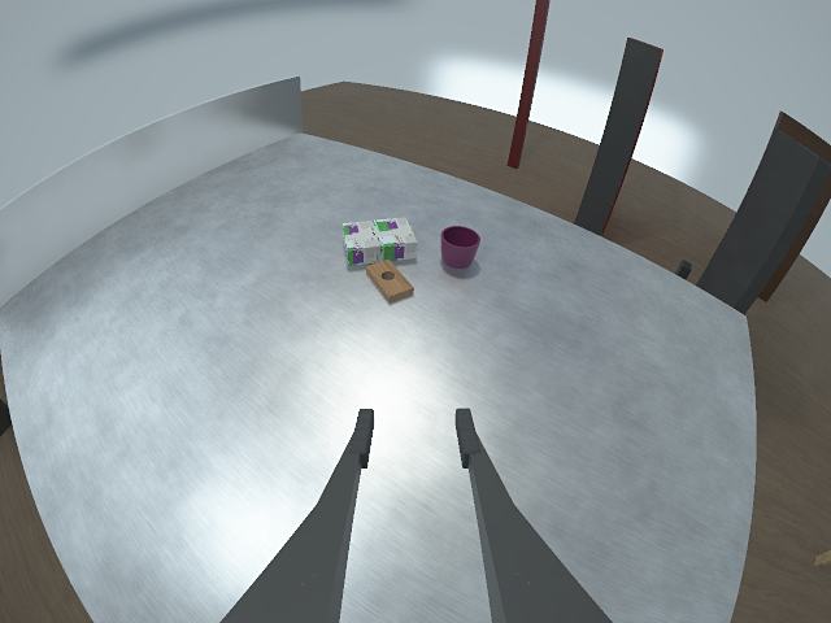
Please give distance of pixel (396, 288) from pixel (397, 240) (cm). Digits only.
7
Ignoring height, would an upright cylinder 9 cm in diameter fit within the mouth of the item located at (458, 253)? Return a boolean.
false
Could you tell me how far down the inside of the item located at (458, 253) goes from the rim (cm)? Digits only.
3
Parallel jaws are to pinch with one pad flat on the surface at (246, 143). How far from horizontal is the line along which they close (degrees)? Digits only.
0
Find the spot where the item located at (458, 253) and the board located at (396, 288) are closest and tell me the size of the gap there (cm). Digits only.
6
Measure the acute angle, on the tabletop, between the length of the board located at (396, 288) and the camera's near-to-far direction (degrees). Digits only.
35
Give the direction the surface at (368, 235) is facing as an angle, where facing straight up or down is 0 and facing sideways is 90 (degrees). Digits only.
0
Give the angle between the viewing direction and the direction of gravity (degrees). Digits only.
44
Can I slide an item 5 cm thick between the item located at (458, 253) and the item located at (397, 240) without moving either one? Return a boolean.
false
